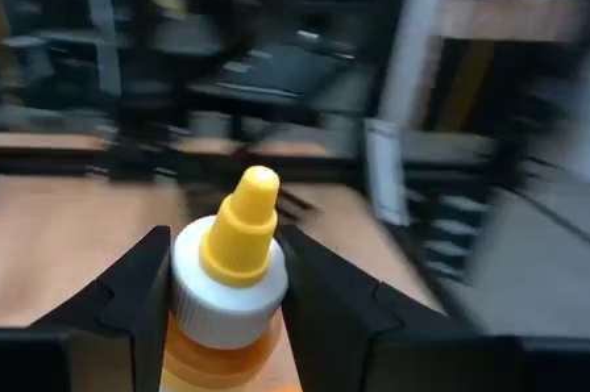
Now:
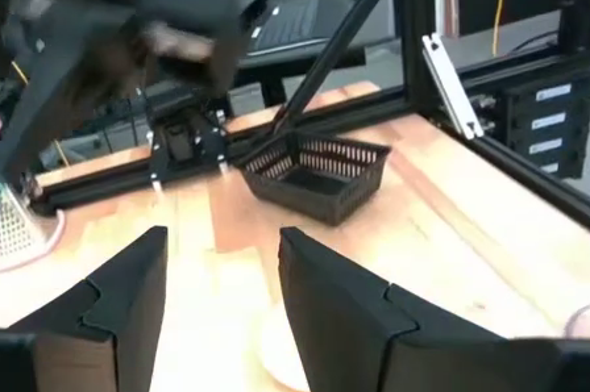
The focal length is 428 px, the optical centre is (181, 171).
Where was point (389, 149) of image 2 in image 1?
[316, 210]
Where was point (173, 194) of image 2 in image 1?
[107, 191]
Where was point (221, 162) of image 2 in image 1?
[160, 175]
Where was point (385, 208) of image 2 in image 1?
hidden
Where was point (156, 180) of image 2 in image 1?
[101, 174]
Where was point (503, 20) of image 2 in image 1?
[455, 130]
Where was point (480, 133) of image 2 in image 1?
[396, 221]
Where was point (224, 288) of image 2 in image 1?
hidden
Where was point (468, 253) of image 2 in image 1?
hidden
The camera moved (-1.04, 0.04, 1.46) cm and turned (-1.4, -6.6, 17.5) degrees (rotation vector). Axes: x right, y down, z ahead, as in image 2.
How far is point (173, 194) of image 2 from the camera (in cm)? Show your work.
Same point in image 1: (107, 191)
Lens distortion: small
Corrected for the turn = (107, 191) rotated by (1.4, 6.6, -17.5) degrees = (164, 194)
Shift in x = 164 - 173 = -9 px, too small to triangulate
Estimated depth ≈ 65.1 cm
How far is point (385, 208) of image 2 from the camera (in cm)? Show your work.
Same point in image 1: hidden, so can't triangulate
Estimated depth ≈ 47.9 cm
